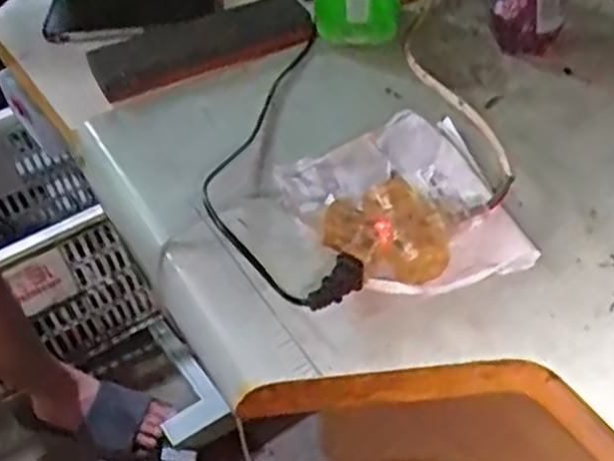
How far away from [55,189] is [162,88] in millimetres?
1110

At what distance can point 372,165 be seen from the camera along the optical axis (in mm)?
571

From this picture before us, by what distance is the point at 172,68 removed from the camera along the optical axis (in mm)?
687

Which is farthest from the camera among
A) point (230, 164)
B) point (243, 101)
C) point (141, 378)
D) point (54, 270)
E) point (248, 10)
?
point (141, 378)

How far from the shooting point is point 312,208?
1.637ft

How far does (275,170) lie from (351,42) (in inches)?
6.88

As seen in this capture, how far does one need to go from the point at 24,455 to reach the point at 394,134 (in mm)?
1155

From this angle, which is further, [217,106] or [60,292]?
[60,292]

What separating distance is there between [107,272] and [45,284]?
4.23 inches

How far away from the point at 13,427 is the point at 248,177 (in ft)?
3.416

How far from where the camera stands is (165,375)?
4.777ft

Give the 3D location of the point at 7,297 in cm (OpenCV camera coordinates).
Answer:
(-49.5, 11.0, 126.1)

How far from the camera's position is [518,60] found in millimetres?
672

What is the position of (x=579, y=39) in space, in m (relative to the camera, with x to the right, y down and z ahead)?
(0.254, -0.178, 0.690)

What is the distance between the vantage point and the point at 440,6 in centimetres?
73.6

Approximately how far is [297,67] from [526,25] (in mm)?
203

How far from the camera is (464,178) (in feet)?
1.764

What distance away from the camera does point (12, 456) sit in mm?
1426

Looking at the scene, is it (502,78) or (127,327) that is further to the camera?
(127,327)

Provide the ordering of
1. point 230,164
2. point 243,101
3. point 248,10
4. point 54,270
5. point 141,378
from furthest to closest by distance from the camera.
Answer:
point 141,378 > point 54,270 > point 248,10 > point 243,101 > point 230,164

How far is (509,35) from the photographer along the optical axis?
67.2 centimetres

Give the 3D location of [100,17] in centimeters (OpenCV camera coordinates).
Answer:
(-21.4, -22.1, 78.6)

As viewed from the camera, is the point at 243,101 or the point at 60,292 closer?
the point at 243,101
